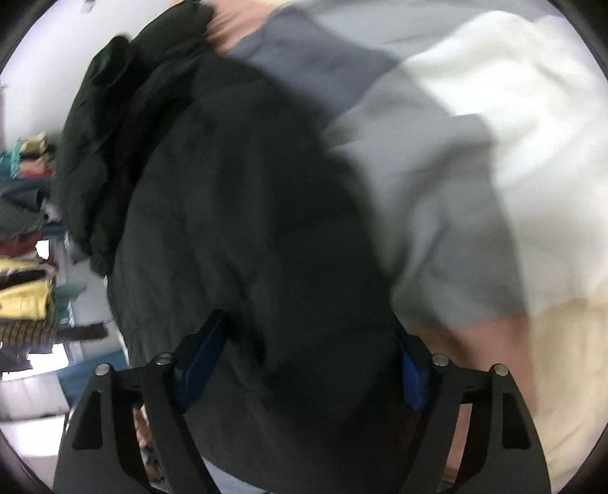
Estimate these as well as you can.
Operator: What depth does the camera see the spot at pixel 117,187 at? (Unit: centimeters)
Robot: 19.0
Operator: Please report the distance between the lens and the spot at pixel 243,119. (Unit: centimeters)
Robot: 10.8
Operator: What's the distance to the spot at pixel 266,176 from the camera position? (Unit: centimeters)
Robot: 10.1
Operator: Tell me which of the spot at pixel 339,172 and the spot at pixel 334,355 sits nearer to the lens.
Robot: spot at pixel 334,355
